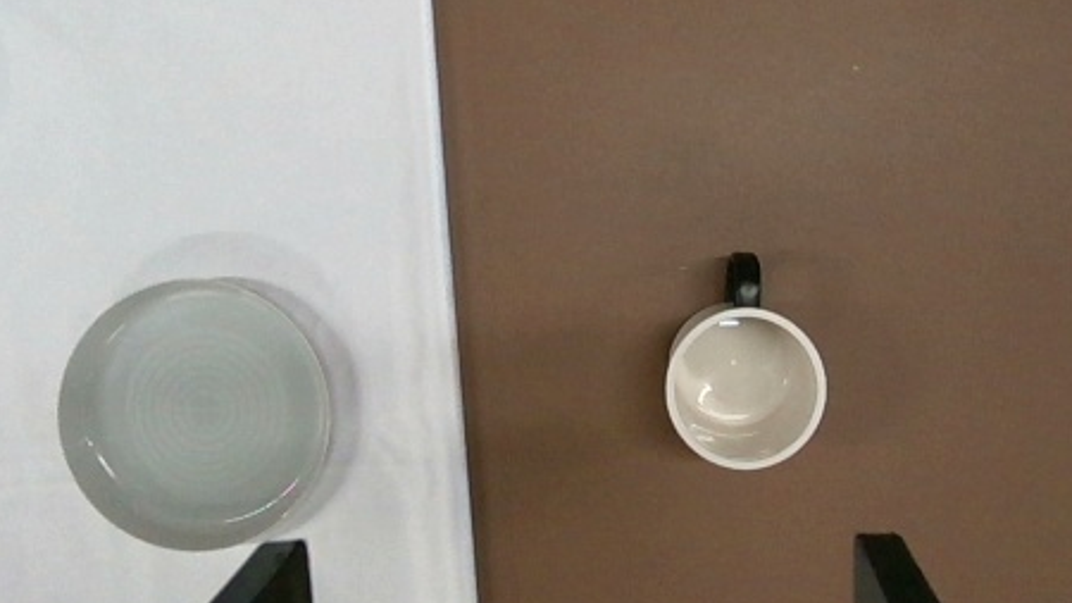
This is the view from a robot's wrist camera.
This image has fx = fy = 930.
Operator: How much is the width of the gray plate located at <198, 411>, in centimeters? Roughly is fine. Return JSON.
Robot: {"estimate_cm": 19}
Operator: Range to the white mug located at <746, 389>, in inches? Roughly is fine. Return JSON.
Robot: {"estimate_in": 24}
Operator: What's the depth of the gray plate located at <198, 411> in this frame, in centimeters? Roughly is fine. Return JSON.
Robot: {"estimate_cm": 62}
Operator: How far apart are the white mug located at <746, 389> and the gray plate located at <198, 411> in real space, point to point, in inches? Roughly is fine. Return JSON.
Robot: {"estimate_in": 15}
